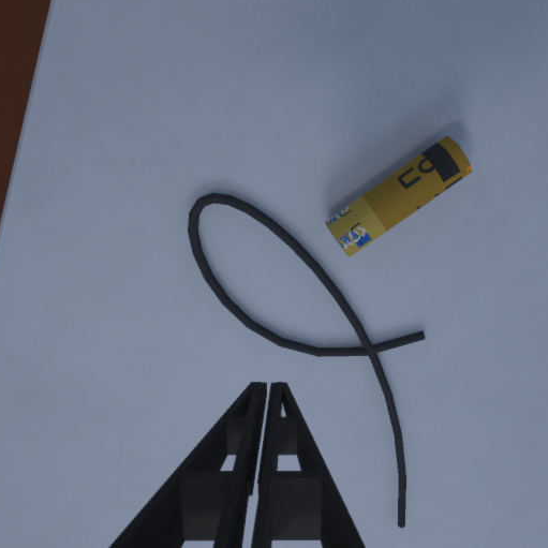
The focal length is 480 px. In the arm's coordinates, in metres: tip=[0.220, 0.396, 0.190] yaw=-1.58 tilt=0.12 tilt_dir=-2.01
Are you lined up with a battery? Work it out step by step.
Battery: at (399, 195)
Going straight down, the gripper lands at: (262, 250)
Gap right in the picture ≈ 0.063 m
Gap up in the picture ≈ 0.033 m
Picture right, in the arm's axes = (cos(yaw), sin(yaw)) = (cos(-1.58), sin(-1.58)) = (-0.009, -1.000)
Picture up, in the arm's axes = (-sin(yaw), cos(yaw)) = (1.000, -0.009)
Move = gap right × picture right + gap up × picture up = 0.063 × (-0.009, -1.000) + 0.033 × (1.000, -0.009) = (0.032, -0.063) m
Target = tip + move = (0.220, 0.396) + (0.032, -0.063) = (0.252, 0.333) m
Length of the move = √(0.032² + (-0.063)²) = 0.071 m
Lined up (within 0.02 m)? 0.071 ≥ 0.02, so no
